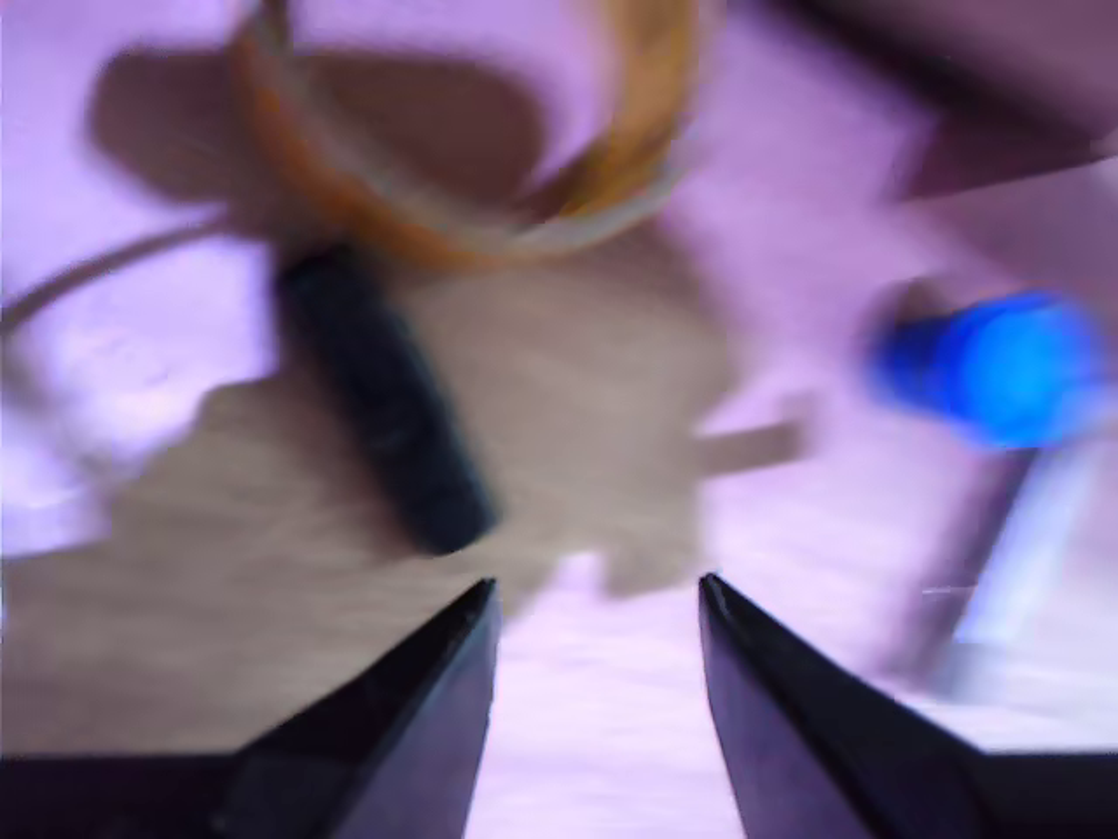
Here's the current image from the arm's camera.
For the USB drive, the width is 2.2 centimeters.
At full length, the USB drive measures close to 7.0 centimeters.
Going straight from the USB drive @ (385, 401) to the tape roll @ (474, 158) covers 6.0 centimeters.
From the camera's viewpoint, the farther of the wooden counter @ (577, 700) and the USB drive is the wooden counter.
